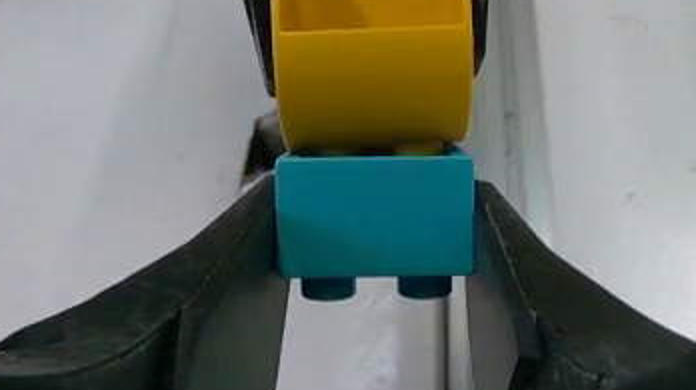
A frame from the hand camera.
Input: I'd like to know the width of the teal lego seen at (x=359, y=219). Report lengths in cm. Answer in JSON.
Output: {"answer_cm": 1.9}
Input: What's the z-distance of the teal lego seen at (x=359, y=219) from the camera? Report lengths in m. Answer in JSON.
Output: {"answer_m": 0.124}
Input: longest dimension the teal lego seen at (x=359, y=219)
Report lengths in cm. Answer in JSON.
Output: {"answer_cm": 3.1}
